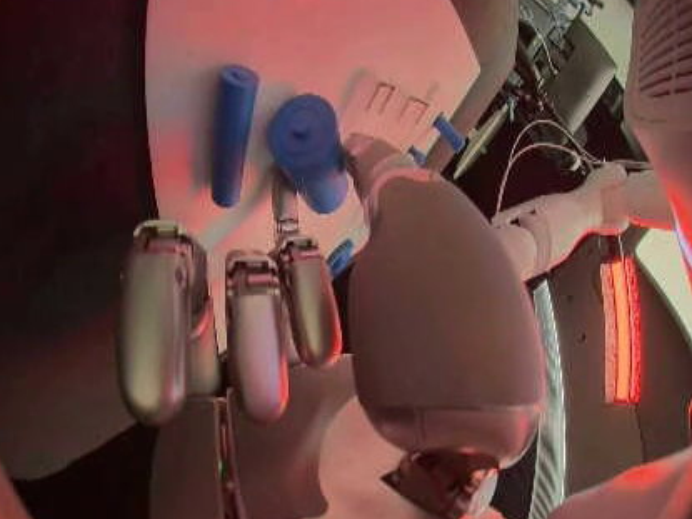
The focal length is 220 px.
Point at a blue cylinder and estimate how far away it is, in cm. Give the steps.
Pixel: (232, 136)
Endpoints: (218, 206), (240, 68)
Span in pixels = √((240 − 218)² + (206 − 68)²) = 140 px
Actual span ≈ 4.8 cm
Distance = focal length × actual span / span in pixels = 220 × 4.8 / 140 = 7.5 cm
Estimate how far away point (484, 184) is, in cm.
210.6
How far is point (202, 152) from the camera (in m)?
0.084
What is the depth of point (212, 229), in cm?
11.9
